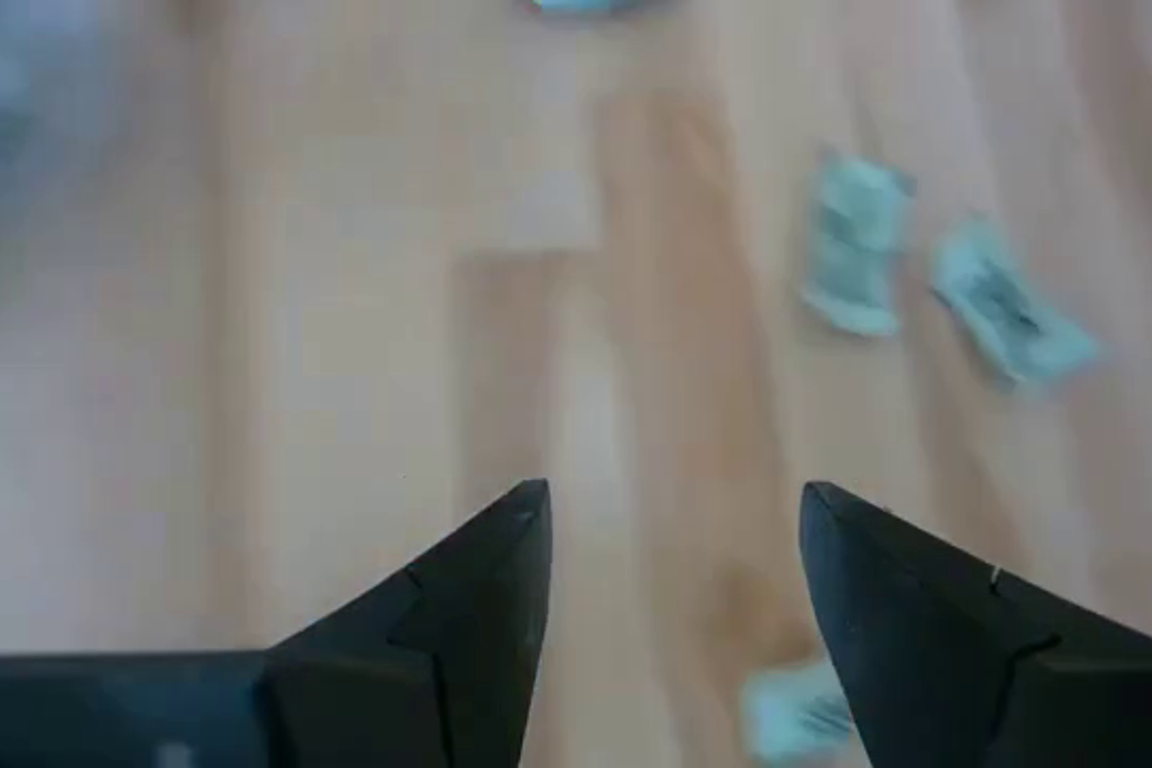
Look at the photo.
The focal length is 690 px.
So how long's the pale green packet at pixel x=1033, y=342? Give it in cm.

About 5.3 centimeters.

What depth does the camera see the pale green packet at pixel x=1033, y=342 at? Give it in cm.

About 20.7 centimeters.

